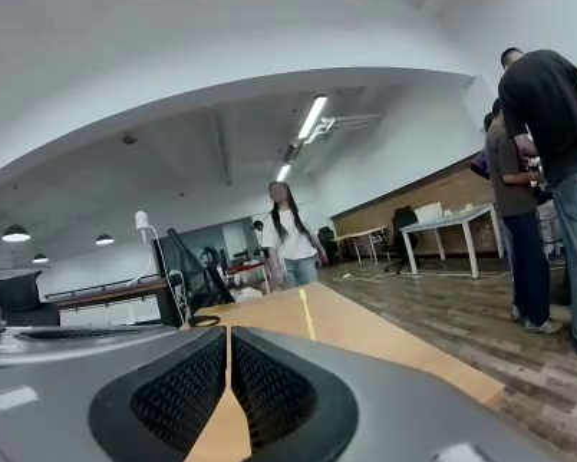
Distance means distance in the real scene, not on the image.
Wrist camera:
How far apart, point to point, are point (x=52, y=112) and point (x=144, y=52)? around 35.2 in
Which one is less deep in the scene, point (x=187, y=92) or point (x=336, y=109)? point (x=187, y=92)
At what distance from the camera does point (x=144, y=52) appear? around 43.1 in
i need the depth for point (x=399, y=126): around 138.6 in
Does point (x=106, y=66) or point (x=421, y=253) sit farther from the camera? point (x=421, y=253)
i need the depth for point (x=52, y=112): around 34.8 in
